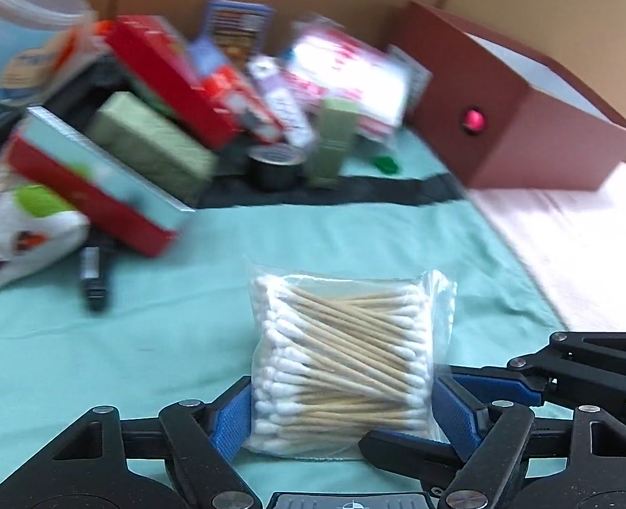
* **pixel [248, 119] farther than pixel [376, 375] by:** 0.105 m
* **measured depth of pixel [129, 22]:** 0.172 m
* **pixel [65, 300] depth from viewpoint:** 0.167 m
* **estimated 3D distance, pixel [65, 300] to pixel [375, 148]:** 0.258 m
